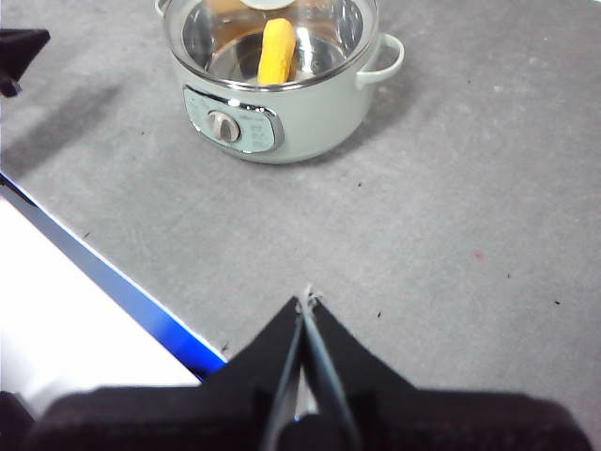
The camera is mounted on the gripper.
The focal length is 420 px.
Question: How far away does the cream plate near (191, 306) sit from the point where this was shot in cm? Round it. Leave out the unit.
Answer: No cream plate visible.

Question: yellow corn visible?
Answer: Yes.

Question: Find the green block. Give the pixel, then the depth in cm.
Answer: Not in this picture.

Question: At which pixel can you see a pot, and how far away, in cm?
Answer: (283, 104), 44cm

